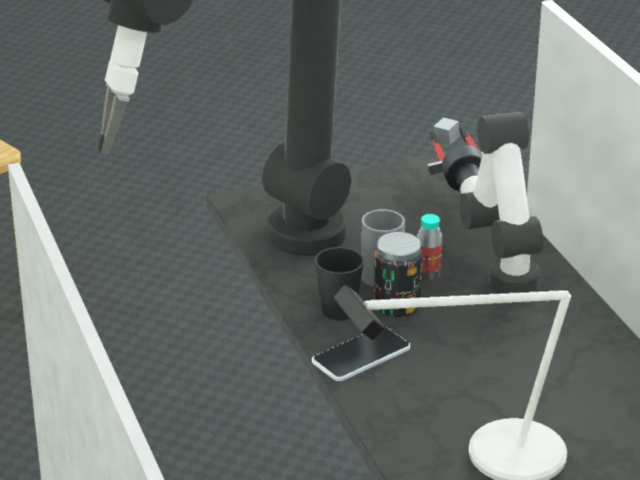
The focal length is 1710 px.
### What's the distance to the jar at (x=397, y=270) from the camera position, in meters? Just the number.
2.79

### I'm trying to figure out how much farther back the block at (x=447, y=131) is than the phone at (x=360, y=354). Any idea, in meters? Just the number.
0.43

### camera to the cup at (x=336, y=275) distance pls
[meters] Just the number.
2.77

